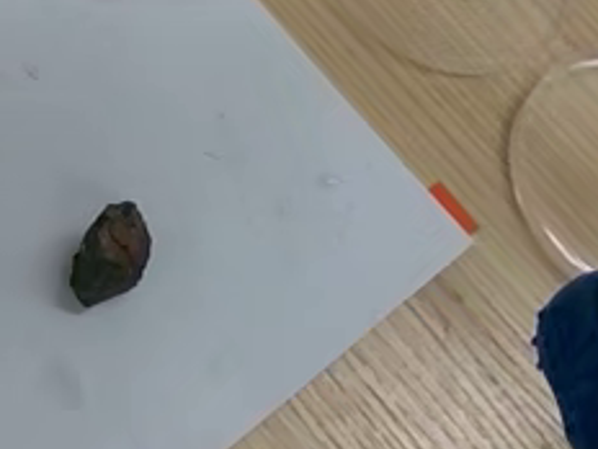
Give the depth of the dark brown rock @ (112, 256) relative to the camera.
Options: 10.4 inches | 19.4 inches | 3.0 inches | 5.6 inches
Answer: 10.4 inches
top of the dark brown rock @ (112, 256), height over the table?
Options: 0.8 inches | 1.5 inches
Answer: 0.8 inches
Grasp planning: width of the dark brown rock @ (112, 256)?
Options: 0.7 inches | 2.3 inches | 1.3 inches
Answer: 0.7 inches
